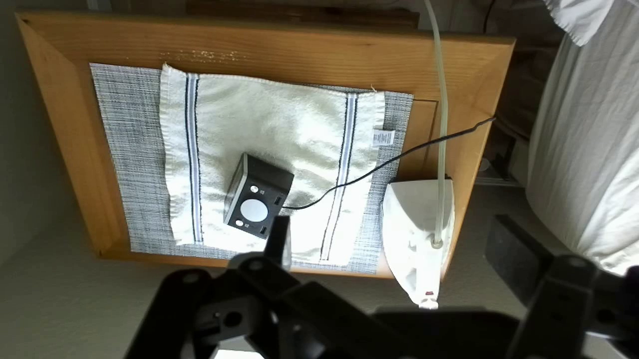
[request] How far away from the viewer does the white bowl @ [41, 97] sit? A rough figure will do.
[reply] I'd need a view that shows the white bowl, and this one doesn't.
[request] What is the distance between the camera and the surface at [437, 70]? A rough figure will do.
[reply] Somewhere near 49 cm.
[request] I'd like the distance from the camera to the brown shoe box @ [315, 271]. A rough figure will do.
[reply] I can't see the brown shoe box here.
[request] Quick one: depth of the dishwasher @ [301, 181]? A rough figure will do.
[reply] I can't spot any dishwasher.
[request] Locate a wooden nightstand and estimate the distance from the camera (centimeters).
[reply] [300, 50], 48 cm
